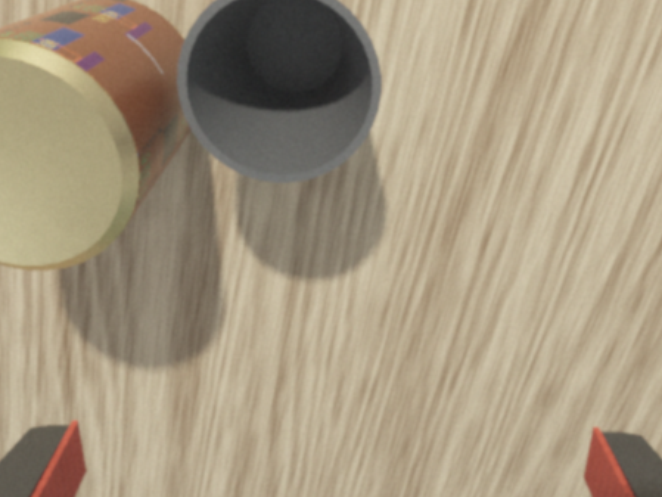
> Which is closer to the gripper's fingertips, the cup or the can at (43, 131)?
the can
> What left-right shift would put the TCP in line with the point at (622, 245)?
138 millimeters to the right
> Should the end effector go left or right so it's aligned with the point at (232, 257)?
left
